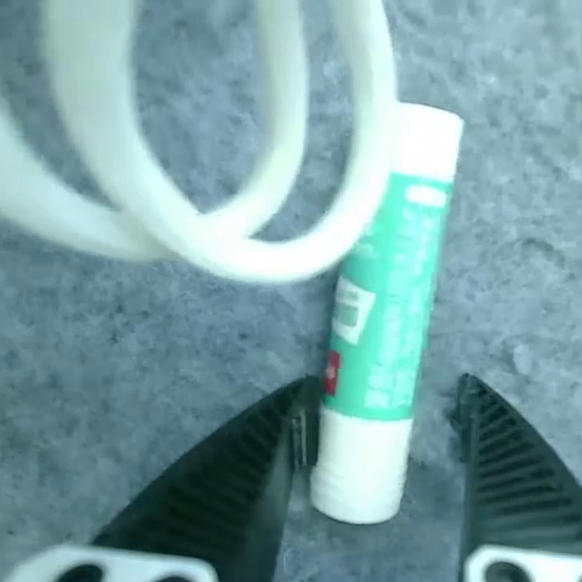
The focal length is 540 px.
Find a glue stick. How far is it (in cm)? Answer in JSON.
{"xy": [386, 327], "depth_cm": 10.9}
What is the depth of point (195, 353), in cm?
12.7
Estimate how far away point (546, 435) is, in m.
0.122
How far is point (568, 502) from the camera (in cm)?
8.8
